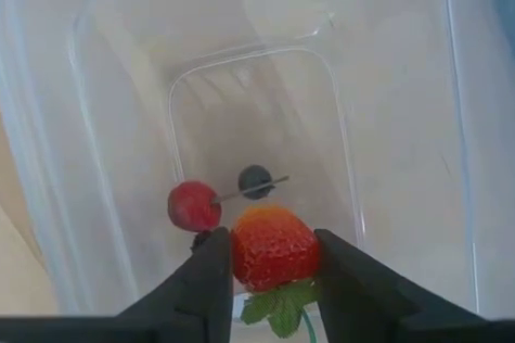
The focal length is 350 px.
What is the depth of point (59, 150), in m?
0.155
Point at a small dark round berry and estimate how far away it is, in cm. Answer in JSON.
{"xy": [253, 177], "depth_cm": 15.9}
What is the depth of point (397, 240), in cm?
16.9
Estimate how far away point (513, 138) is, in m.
0.163
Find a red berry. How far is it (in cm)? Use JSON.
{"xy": [193, 212], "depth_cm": 15.0}
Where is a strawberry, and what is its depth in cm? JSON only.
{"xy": [274, 244], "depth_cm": 9.0}
